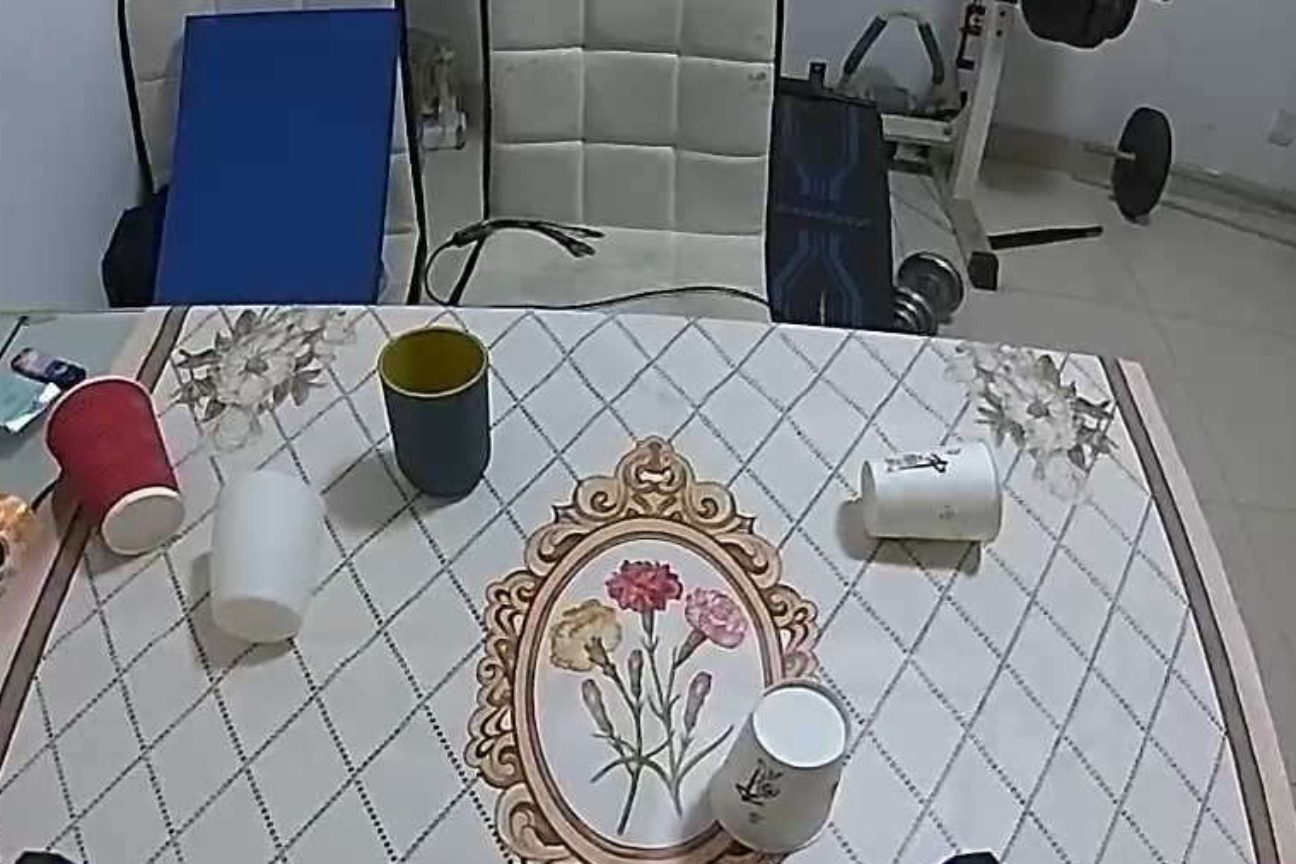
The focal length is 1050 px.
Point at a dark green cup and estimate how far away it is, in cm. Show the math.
Position in the image: (436, 412)
Edge pixels: (425, 325), (455, 501)
Size in the image = √((455 − 425)² + (501 − 325)²) = 179 px
Real size ≈ 12.6 cm
Depth = focal length × real size / size in the image = 1050 × 12.6 / 179 = 73.9 cm
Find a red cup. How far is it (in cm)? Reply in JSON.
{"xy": [115, 468], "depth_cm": 70.1}
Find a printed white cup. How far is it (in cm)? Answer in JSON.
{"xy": [777, 770], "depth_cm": 52.1}
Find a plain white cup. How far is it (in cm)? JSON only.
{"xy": [260, 554], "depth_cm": 65.4}
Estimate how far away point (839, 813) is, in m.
0.58
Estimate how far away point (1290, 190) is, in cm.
229.2
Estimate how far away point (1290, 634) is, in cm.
147.9
